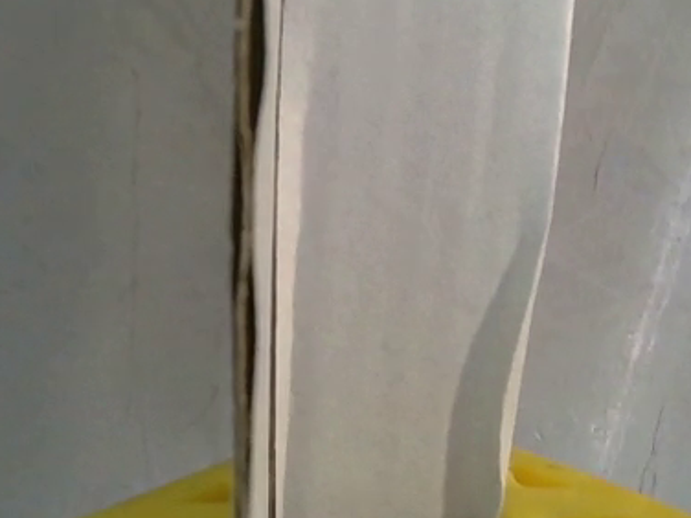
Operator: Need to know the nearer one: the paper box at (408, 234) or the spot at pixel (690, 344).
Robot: paper box at (408, 234)
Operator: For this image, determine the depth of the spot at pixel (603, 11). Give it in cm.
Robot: 19.9
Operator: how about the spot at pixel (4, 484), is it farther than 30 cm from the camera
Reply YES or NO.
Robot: NO
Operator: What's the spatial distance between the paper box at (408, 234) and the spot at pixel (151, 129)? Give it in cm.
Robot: 15.7
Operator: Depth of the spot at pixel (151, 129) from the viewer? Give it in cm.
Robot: 20.5
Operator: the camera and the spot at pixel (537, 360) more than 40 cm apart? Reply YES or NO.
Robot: NO
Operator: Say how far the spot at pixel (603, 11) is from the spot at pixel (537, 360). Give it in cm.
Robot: 10.2
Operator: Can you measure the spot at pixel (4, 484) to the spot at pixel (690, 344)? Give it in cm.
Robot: 20.7
